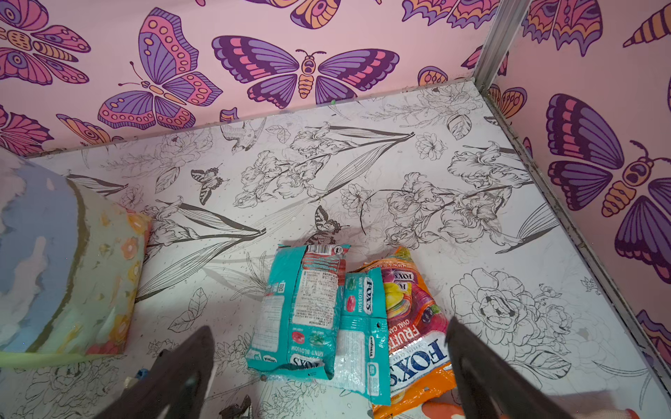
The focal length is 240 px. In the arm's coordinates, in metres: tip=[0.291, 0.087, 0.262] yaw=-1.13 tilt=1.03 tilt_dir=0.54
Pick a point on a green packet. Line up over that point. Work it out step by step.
Green packet: pixel (362, 376)
Spot straight below the gripper: (356, 353)
Offset right in the image ≈ 0.006 m
Offset up in the image ≈ -0.020 m
Image right, in the arm's axes = (cos(yaw), sin(yaw)) = (cos(-1.13), sin(-1.13)) = (0.427, -0.904)
Image up, in the arm's axes = (-sin(yaw), cos(yaw)) = (0.904, 0.427)
Move = offset right · image right + offset up · image up = 0.006 · (0.427, -0.904) + (-0.020) · (0.904, 0.427) = (-0.016, -0.014) m
Target = tip + move = (0.291, 0.087) + (-0.016, -0.014) = (0.275, 0.073) m
Length of the move = √((-0.016)² + (-0.014)²) = 0.021 m
Already lined up (within 0.02 m)? 0.021 ≥ 0.02, so no
